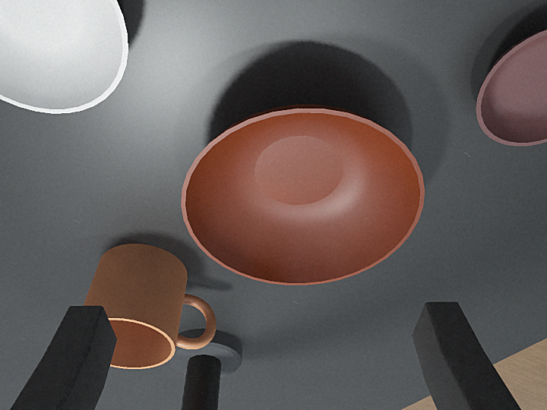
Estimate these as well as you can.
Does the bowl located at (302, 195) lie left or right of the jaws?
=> right
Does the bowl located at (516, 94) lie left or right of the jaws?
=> right
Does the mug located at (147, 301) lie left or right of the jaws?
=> left
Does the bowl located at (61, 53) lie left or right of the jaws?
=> left
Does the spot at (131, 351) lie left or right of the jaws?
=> left
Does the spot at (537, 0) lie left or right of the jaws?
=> right
